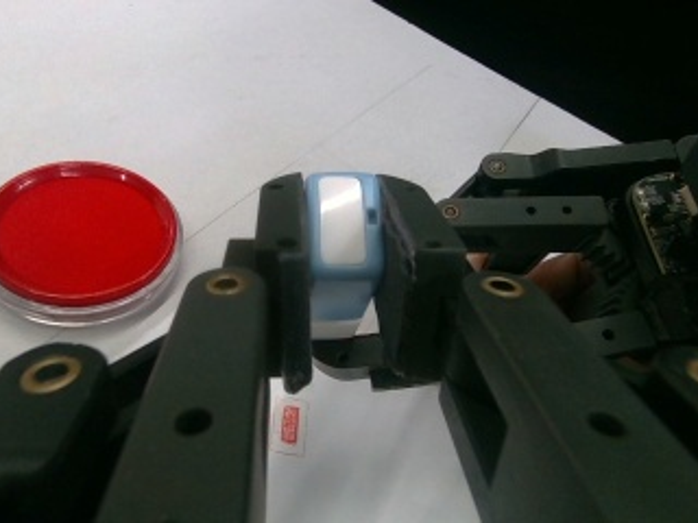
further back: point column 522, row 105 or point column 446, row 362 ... point column 522, row 105
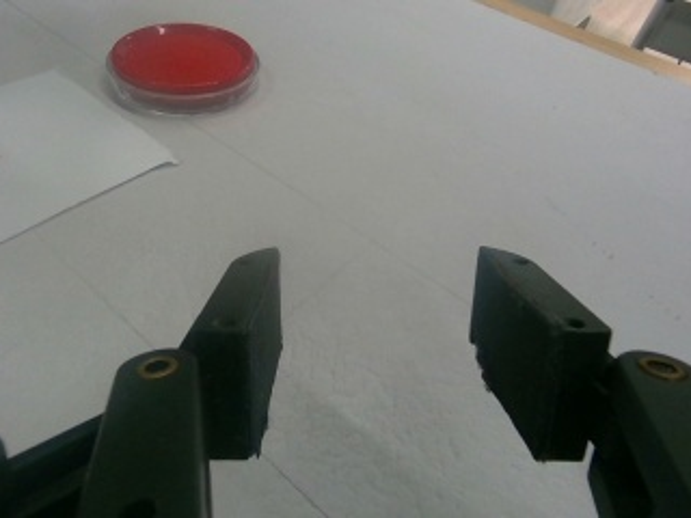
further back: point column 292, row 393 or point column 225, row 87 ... point column 225, row 87
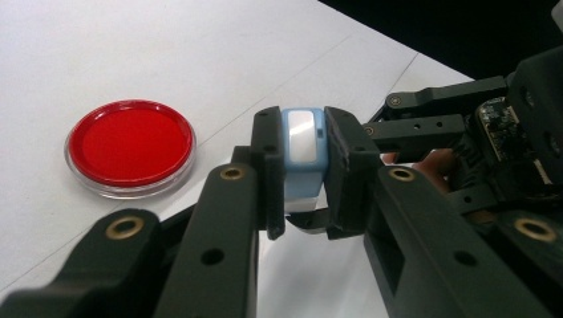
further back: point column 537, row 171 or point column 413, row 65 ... point column 413, row 65
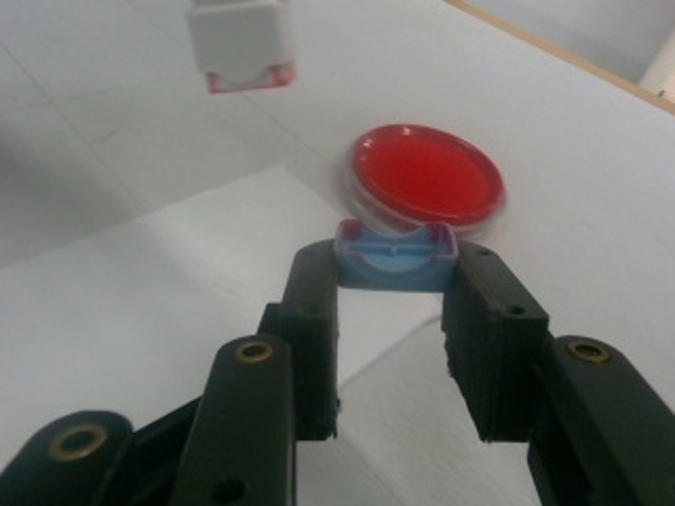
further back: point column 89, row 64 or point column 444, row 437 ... point column 89, row 64
